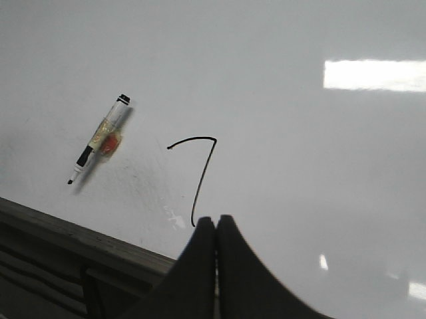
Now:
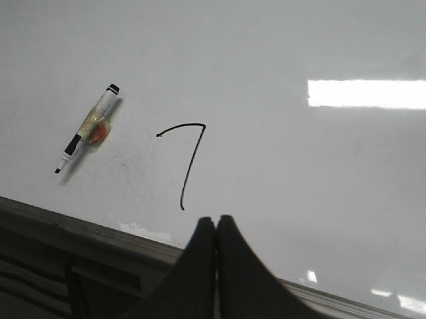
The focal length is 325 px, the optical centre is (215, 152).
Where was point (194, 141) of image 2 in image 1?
[204, 156]
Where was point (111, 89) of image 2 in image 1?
[121, 100]
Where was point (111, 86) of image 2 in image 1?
[121, 96]
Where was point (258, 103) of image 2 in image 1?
[270, 118]
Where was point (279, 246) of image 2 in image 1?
[290, 270]
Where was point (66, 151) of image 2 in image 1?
[78, 162]
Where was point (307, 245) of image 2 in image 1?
[319, 270]
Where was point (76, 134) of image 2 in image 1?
[88, 146]
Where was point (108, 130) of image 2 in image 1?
[119, 141]
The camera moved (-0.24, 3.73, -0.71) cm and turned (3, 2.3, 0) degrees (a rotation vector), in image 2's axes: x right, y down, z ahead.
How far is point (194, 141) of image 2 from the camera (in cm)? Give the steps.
In image 1: (204, 156)
Lens distortion: small
Without the rotation = (204, 156) rotated by (-3, -2.3, 0) degrees = (191, 173)
Disparity in y = 173 - 141 = 32 px
Pixels from centre = 173 - 152 = 21 px
Depth = (focal length * move down - pixels from centre * move ahead) / disparity = (325 * 3.73 - 21 * (-0.71)) / 32 = (1212.25 - (-14.91)) / 32 = 1227.16 / 32 = 38.3 cm
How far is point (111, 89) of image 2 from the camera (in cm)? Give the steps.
In image 1: (121, 100)
Lens distortion: small
Without the rotation = (121, 100) rotated by (-3, -2.3, 0) degrees = (107, 117)
Disparity in y = 117 - 89 = 28 px
Pixels from centre = 117 - 152 = -35 px
Depth = (focal length * move down - pixels from centre * move ahead) / disparity = (325 * 3.73 - (-35) * (-0.71)) / 28 = (1212.25 - 24.85) / 28 = 1187.4 / 28 = 42.4 cm
